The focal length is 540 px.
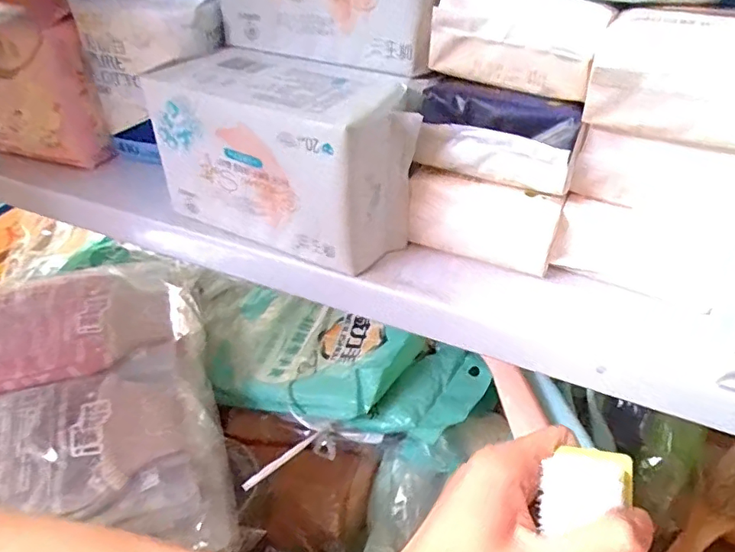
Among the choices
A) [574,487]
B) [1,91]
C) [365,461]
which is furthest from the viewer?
[365,461]

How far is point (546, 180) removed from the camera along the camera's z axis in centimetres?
29.4

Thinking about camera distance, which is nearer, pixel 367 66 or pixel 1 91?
pixel 367 66

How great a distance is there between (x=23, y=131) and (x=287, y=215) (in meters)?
0.248

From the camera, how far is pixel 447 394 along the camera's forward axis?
0.433m

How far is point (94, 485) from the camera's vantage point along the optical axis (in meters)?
0.371

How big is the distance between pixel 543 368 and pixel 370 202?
0.438 feet

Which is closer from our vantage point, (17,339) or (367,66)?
(367,66)

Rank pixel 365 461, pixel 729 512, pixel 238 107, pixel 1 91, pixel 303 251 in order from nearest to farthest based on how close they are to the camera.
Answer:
pixel 238 107, pixel 303 251, pixel 1 91, pixel 729 512, pixel 365 461

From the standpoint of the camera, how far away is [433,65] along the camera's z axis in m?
0.317

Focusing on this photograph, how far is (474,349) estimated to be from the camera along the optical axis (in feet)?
1.019

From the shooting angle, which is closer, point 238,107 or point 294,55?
point 238,107

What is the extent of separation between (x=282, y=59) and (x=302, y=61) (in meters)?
0.016

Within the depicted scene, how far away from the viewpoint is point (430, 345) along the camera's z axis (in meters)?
0.462

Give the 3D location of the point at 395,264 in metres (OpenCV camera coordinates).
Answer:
(0.017, -0.007, 0.333)

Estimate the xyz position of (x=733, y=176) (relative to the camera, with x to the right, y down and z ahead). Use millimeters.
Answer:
(182, -49, 267)

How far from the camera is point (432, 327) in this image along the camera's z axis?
1.034 ft

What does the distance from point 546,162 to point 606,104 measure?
0.040 meters

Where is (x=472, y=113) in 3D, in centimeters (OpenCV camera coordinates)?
(5.9, -9.1, 30.1)

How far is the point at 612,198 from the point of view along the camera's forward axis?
0.302 m

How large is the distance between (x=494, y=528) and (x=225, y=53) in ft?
1.062

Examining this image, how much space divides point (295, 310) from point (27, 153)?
0.263 m

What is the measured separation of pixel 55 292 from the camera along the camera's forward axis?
1.651ft
